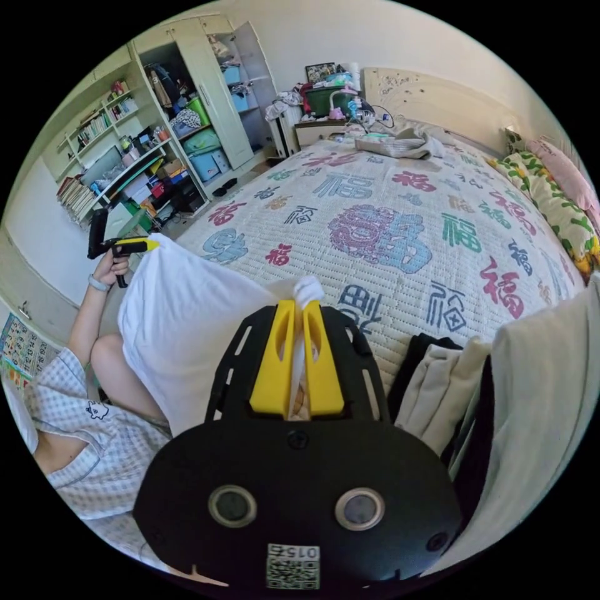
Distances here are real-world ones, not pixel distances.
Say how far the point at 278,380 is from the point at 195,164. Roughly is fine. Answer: Just about 238 cm.
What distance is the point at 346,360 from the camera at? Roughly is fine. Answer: It's 7 cm away.
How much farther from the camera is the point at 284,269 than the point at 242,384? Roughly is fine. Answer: The point at 284,269 is farther by 23 cm.
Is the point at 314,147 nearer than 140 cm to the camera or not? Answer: yes
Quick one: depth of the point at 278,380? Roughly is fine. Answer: Its depth is about 7 cm.
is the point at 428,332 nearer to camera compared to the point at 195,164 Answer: yes
